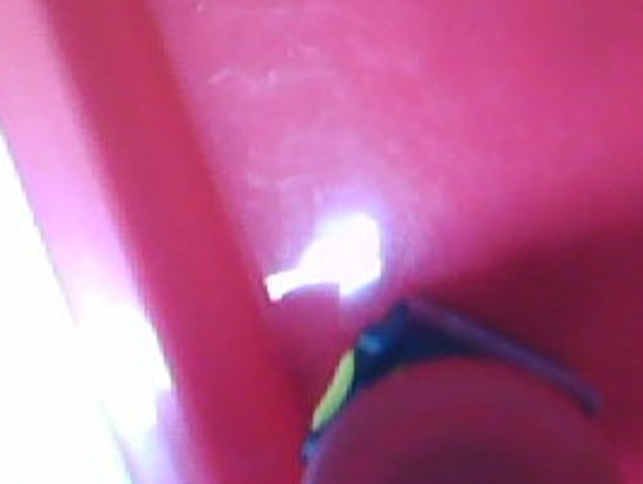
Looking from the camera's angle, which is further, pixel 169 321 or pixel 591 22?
pixel 591 22

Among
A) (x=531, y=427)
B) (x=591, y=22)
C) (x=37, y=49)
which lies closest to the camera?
(x=531, y=427)

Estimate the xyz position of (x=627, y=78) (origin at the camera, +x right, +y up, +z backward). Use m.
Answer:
(0.053, 0.028, -0.204)

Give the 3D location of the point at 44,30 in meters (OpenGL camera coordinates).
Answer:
(-0.041, 0.032, -0.182)

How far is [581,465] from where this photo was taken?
131mm

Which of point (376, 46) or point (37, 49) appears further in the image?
point (376, 46)

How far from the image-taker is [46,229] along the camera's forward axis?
0.597ft

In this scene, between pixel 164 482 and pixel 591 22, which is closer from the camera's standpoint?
pixel 164 482

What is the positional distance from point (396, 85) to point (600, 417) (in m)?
0.069

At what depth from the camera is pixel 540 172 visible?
206 mm

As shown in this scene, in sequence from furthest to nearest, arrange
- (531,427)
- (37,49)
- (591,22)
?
(591,22) → (37,49) → (531,427)

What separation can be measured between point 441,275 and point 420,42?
4.1cm

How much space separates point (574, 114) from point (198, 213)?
67 mm

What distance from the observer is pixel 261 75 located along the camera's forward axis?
0.685 feet

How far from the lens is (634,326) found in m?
0.206

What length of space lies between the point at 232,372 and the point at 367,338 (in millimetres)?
22

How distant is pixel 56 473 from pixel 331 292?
0.060m

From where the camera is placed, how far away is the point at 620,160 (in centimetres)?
20.5

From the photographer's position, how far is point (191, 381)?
0.598 ft

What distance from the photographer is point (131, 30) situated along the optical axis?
19.6cm

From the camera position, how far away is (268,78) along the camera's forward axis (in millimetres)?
209

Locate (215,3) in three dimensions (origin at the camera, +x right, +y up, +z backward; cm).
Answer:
(-1.8, 4.1, -20.8)
